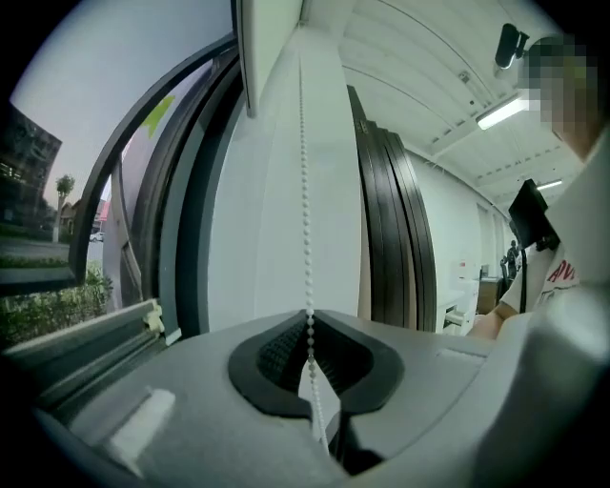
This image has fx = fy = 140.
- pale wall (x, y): (x=263, y=238)
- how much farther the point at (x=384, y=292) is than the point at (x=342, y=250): 7 cm.
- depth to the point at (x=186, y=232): 16 cm.
